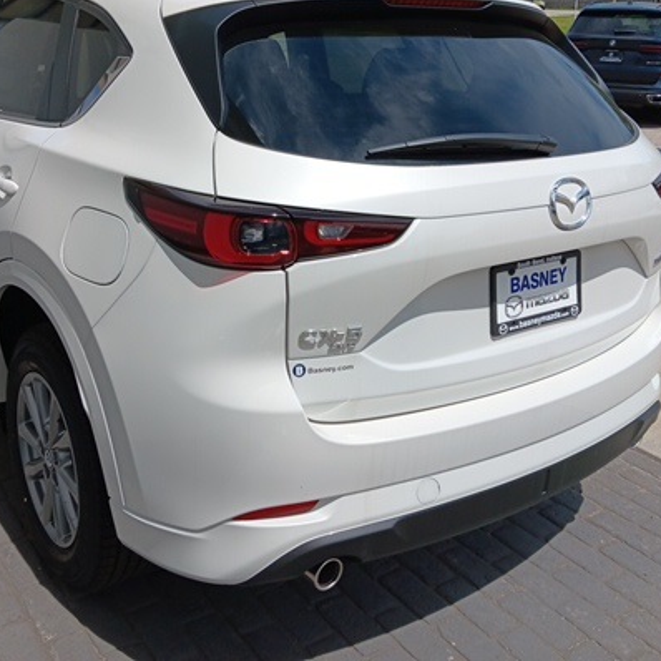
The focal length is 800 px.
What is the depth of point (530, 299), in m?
1.812
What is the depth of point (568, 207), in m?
1.677
